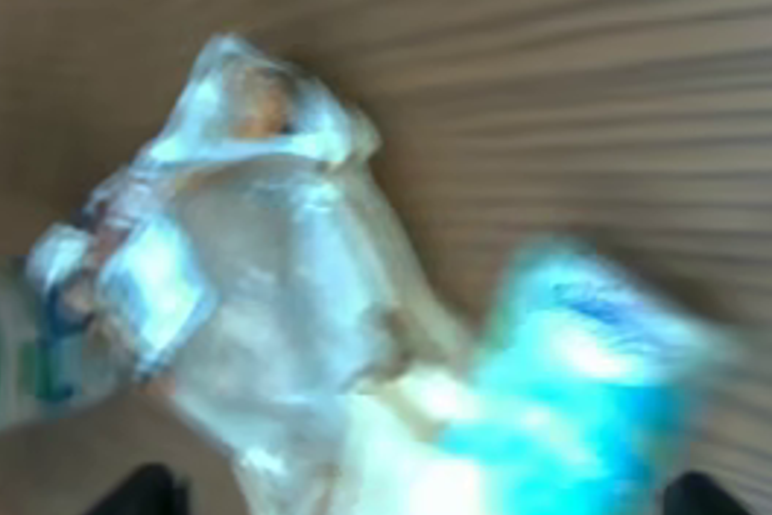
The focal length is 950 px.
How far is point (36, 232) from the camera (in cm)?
43.6
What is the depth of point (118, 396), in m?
0.41
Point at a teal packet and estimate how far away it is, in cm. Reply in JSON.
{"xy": [595, 367], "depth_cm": 22.5}
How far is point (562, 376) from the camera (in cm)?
22.9
